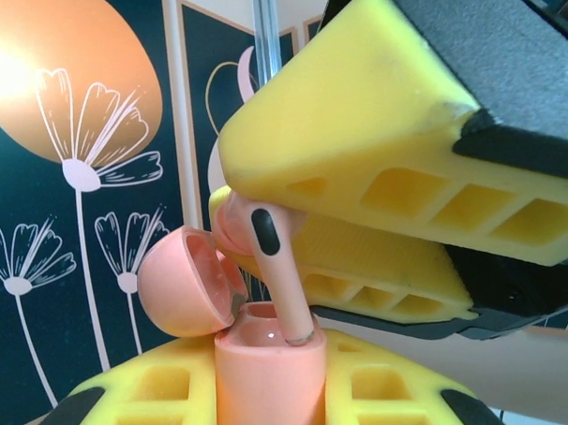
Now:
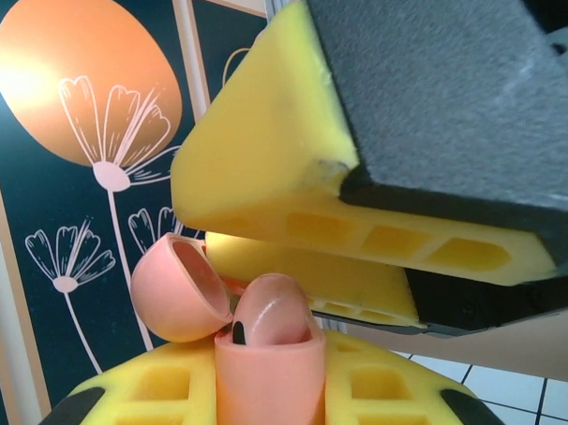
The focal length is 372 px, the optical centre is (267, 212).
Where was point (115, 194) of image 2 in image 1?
[83, 194]
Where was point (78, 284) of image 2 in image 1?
[32, 286]
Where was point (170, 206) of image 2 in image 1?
[141, 212]
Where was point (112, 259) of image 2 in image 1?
[72, 263]
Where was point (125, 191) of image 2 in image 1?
[94, 192]
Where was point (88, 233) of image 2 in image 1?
[49, 233]
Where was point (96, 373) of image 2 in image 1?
[41, 386]
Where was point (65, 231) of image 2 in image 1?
[24, 229]
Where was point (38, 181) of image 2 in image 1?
[0, 172]
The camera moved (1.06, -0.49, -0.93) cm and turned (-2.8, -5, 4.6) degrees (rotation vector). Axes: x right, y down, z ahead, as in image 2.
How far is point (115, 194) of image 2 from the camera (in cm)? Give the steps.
Match in image 1: (83, 194)
Lens distortion: small
Corrected for the turn = (83, 194) rotated by (2.8, 5, -4.6) degrees = (120, 190)
Shift in x = 120 - 115 = 5 px, too small to triangulate
Depth ≈ 53.8 cm
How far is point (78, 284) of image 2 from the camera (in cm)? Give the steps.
Match in image 1: (32, 286)
Lens distortion: small
Corrected for the turn = (32, 286) rotated by (2.8, 5, -4.6) degrees = (82, 280)
Shift in x = 82 - 78 = 4 px, too small to triangulate
Depth ≈ 49.0 cm
